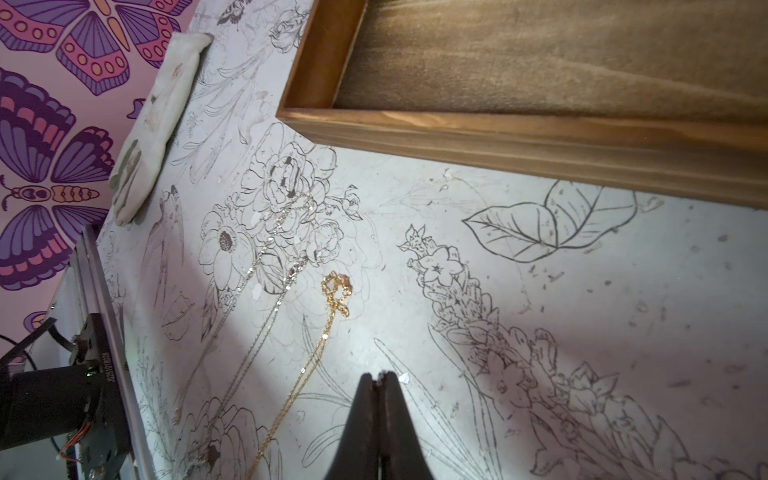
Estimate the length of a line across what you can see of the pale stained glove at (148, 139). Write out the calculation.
True span ≈ 25.6 cm
Edges: (115, 221), (193, 33)
Apparent span = √((193 − 115)² + (221 − 33)²) = 204 px
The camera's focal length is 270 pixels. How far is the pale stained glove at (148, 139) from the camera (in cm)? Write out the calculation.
Depth = focal length × true span ÷ apparent span = 270 × 25.6 ÷ 204 = 33.9 cm
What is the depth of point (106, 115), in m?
0.439
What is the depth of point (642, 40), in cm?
10.9
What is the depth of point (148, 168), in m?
0.349
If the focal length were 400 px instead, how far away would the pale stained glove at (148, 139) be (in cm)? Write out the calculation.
Depth = focal length × true span ÷ apparent span = 400 × 25.6 ÷ 204 = 50.2 cm
